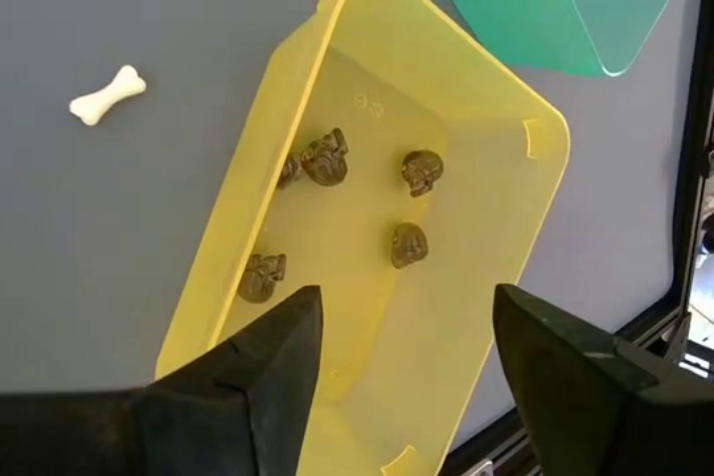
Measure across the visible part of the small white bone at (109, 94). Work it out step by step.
Actual size ≈ 2.4 cm
Edges: (78, 116), (138, 75)
Apparent size = √((138 - 78)² + (116 - 75)²) = 73 px
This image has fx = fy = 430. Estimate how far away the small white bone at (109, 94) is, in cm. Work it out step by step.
Distance from the camera = focal length · actual size / apparent size = 430 · 2.4 / 73 = 14.1 cm
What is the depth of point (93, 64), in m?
0.145
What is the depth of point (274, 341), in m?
0.074
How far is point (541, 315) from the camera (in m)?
0.088
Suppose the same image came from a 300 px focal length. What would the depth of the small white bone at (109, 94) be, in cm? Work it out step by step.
Distance from the camera = focal length · actual size / apparent size = 300 · 2.4 / 73 = 9.9 cm
